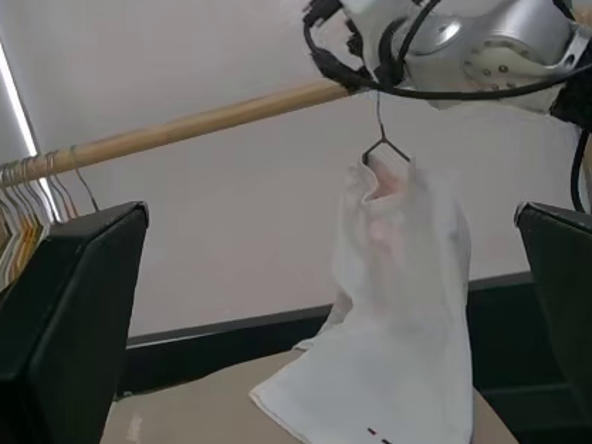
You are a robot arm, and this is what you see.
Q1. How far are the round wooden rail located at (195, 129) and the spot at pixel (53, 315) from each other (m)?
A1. 0.669

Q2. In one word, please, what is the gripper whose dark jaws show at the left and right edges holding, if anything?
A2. Nothing

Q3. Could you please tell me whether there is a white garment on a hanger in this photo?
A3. Yes, a white garment is hanging from a hanger.

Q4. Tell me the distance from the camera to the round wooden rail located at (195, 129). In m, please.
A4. 0.713

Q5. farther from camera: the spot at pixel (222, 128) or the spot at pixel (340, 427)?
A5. spot at pixel (222, 128)

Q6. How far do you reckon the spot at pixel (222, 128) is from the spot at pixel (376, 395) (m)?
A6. 0.377

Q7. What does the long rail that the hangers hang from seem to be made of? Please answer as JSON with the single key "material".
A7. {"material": "wood"}

